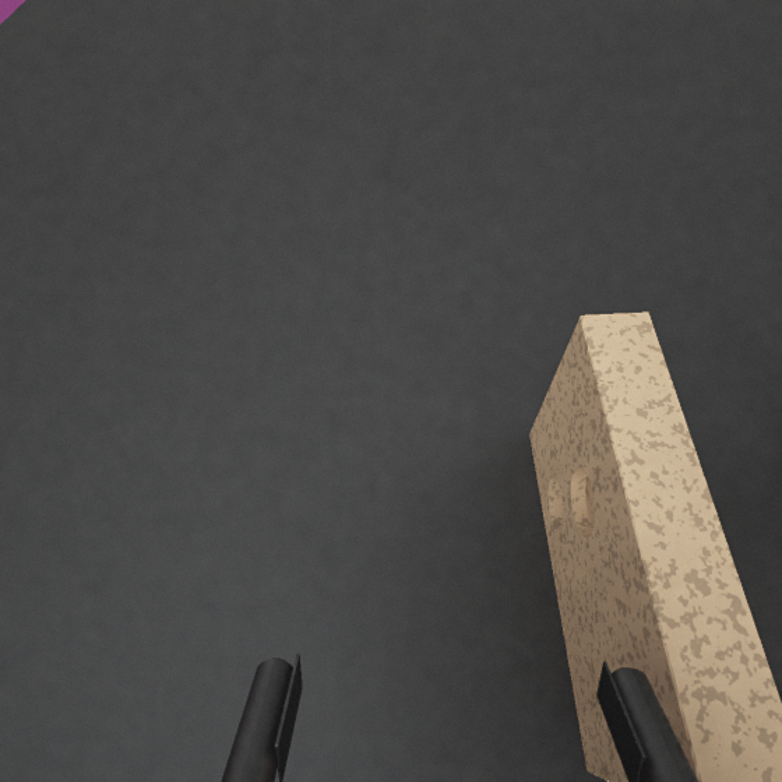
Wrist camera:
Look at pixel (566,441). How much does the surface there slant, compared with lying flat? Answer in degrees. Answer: 90
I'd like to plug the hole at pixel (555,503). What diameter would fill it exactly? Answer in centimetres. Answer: 2
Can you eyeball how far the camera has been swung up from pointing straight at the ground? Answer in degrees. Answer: 30
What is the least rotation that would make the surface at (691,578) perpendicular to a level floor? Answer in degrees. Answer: 90
